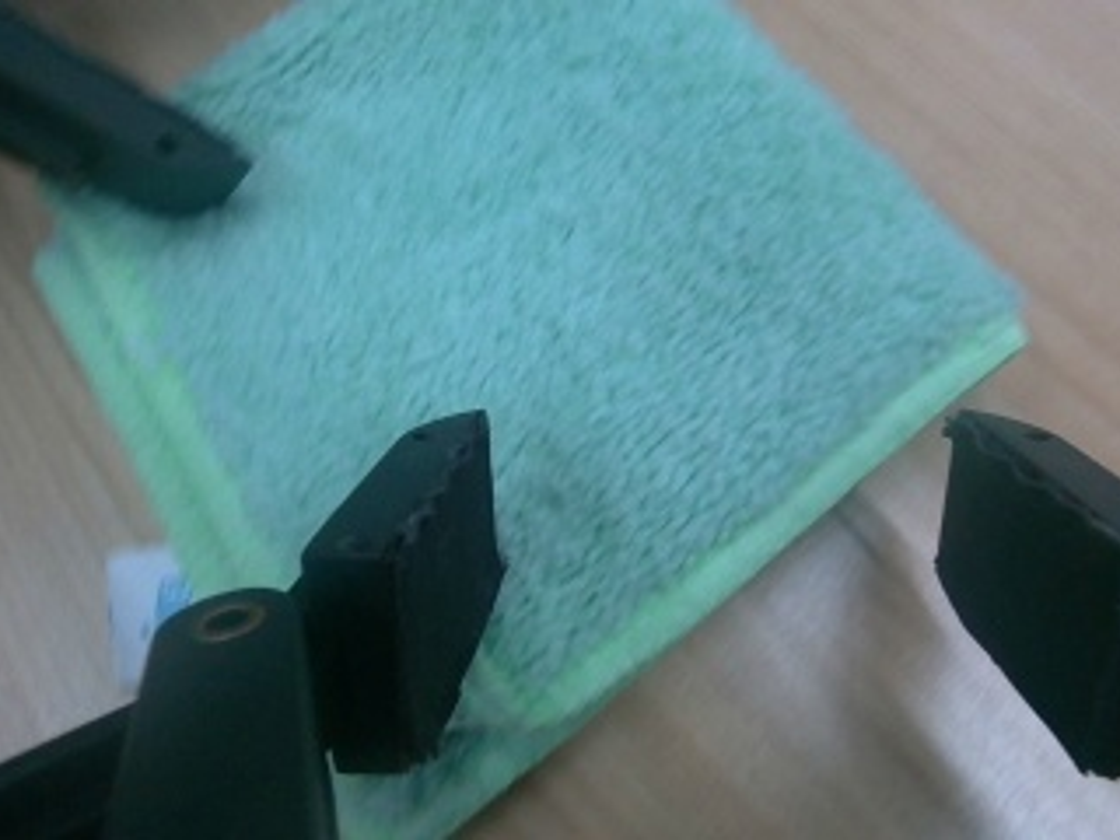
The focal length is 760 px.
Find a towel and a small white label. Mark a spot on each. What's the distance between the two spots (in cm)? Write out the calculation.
Towel: pixel (565, 229), depth ≈ 11.9 cm
Small white label: pixel (145, 586), depth ≈ 12.2 cm
Offset across the image ≈ 8.9 cm
Depth offset = 12.2 - 11.9 = 0.3 cm
Straight-line distance = √(offset across the image² + depth offset²) = √(8.9² + 0.3²) = 8.9 cm
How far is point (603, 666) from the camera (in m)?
0.106
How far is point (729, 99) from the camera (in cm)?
12.6
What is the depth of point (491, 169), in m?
0.125
